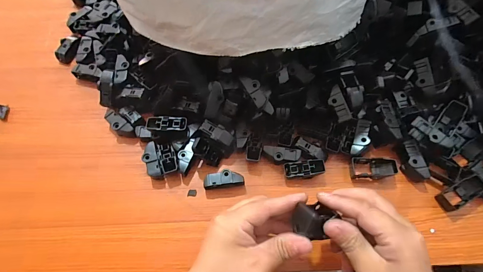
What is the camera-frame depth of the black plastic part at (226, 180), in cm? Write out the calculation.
Edge pixels: (203, 182), (244, 177)
Actual size parallel to the image plane ≈ 4.7 cm
Size in pixels = √((244 - 203)² + (182 - 177)²) = 41 px
Focal length ≈ 280 px
Distance from the camera = focal length · actual size / size in pixels = 280 · 4.7 / 41 = 32.1 cm
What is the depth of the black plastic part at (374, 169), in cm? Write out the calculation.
Edge pixels: (350, 167), (397, 169)
Actual size parallel to the image plane ≈ 5.6 cm
Size in pixels = √((397 - 350)² + (169 - 167)²) = 47 px
Distance from the camera = focal length · actual size / size in pixels = 280 · 5.6 / 47 = 33.4 cm
